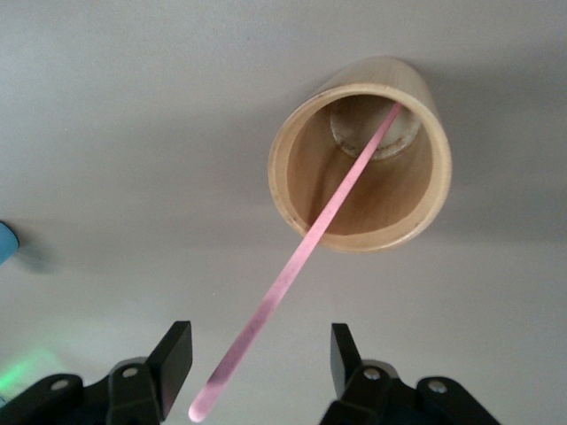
farthest of point (469, 150) and the pink chopstick @ (301, 257): Point (469, 150)
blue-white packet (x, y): Not found
closest to lens, the tan wooden cup or point (158, 65): The tan wooden cup
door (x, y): No door visible
